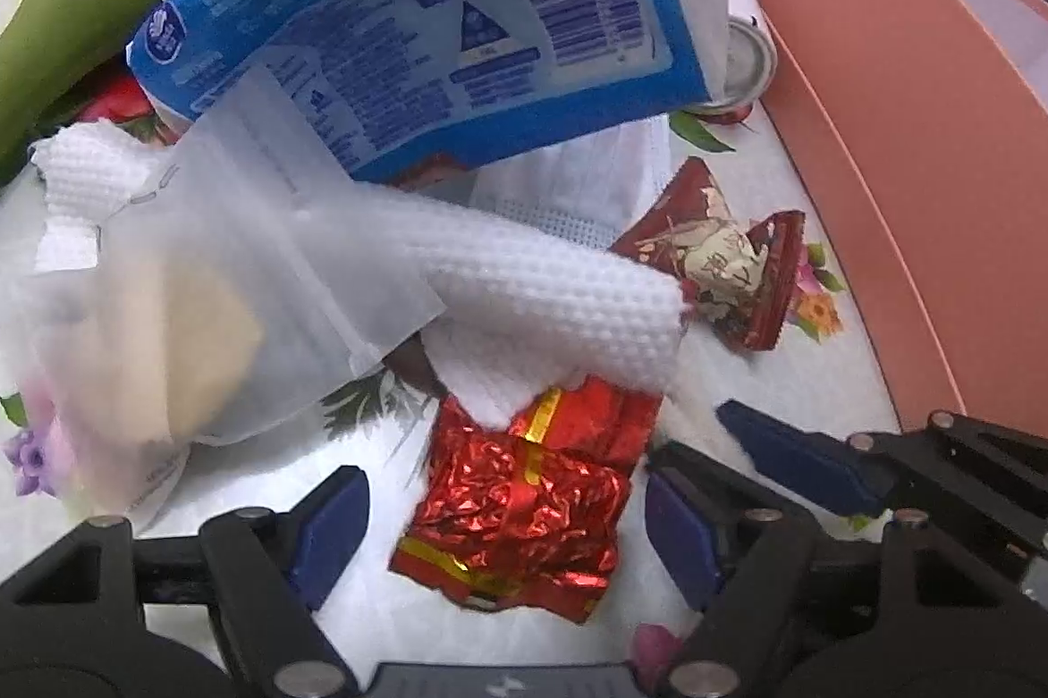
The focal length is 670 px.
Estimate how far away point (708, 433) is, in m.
0.205
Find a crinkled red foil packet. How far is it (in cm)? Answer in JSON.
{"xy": [518, 517], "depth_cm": 15.6}
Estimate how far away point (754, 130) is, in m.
0.305
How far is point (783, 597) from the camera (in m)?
0.074
